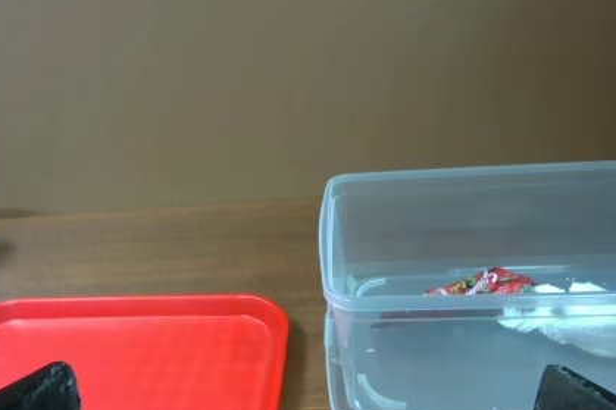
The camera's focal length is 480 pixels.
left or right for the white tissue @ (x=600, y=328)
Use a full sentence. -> To grasp the white tissue @ (x=600, y=328), the jaws have to slide right.
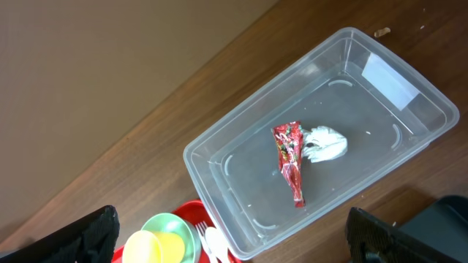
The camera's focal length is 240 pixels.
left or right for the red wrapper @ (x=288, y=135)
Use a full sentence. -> To grasp the red wrapper @ (x=288, y=135), the jaws have to slide right.
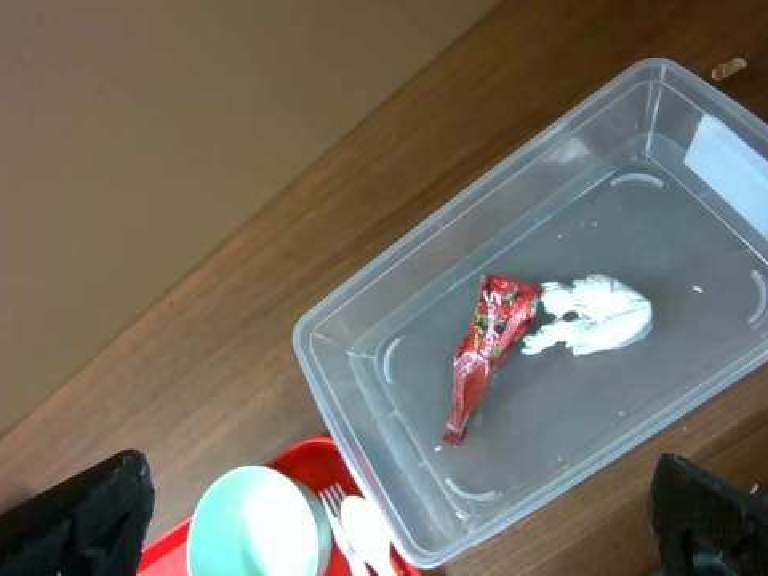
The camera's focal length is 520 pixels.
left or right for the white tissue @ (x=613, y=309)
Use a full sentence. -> To grasp the white tissue @ (x=613, y=309), the jaws have to slide right.
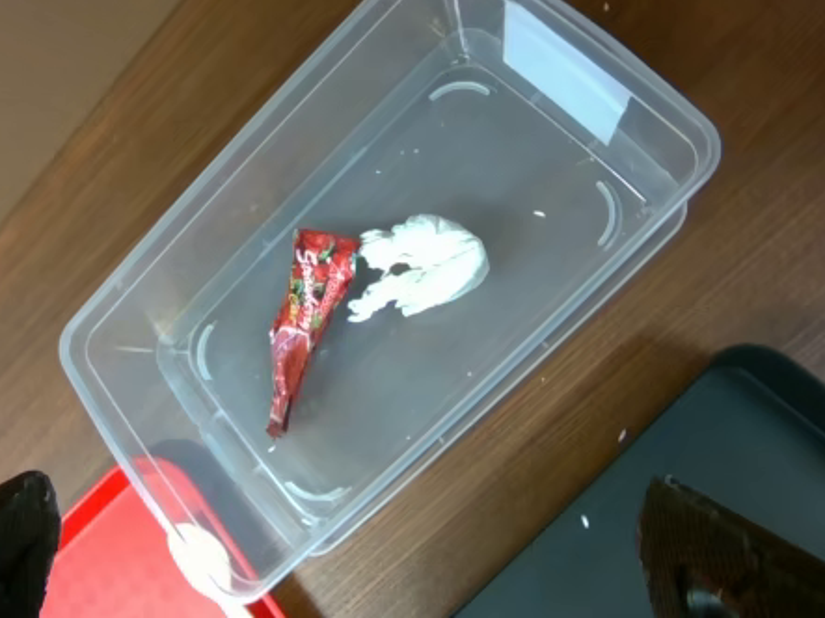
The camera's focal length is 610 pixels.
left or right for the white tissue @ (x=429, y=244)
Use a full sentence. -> To grasp the white tissue @ (x=429, y=244), the jaws have to slide right.
